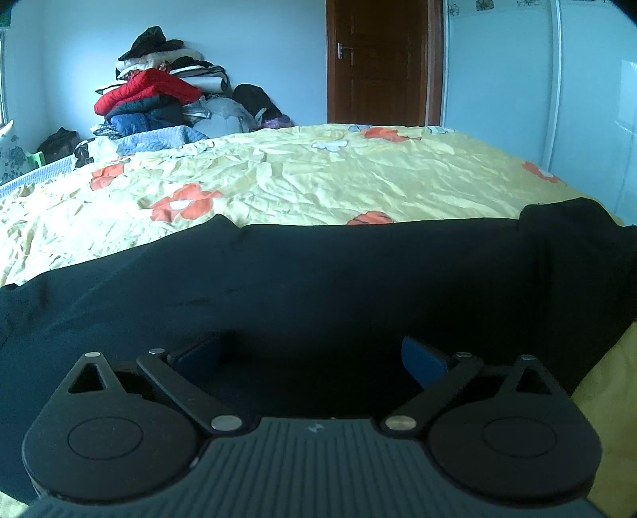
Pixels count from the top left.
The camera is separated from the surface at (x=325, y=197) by 12.5 in.
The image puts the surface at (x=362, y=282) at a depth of 7.1 in.
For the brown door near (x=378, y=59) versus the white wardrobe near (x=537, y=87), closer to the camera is the white wardrobe.
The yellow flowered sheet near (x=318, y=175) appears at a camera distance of 14.5 in.
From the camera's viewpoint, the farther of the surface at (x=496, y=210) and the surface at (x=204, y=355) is the surface at (x=496, y=210).
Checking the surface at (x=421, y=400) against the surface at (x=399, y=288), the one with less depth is the surface at (x=421, y=400).
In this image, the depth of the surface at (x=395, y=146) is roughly 18.6 in.
